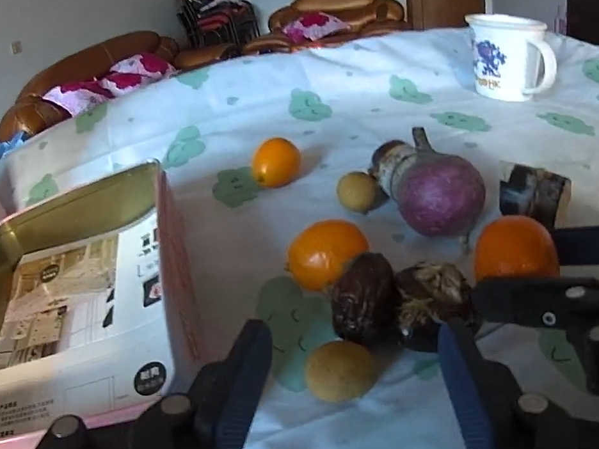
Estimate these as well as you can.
If paint floods the photo upward from the bottom, does the mug stay clear of it longer than the small yellow-brown fruit located at (343,371)? Return JSON.
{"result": "yes"}
If the small yellow-brown fruit located at (343,371) were moved to exactly where the mug is, would it look smaller in the photo? Return JSON.
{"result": "yes"}
In a per-half count of items, which half's total, right or left, does the open tin located at (45,298) add to? Return JSON.
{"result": "left"}
Ignoring the half of the frame that the mug is in, which half remains to look at, left or right? Return JSON.
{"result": "left"}
Which way in the image would the mug need to slide to cover the small yellow-brown fruit located at (343,371), left or right? Return JSON.
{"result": "left"}
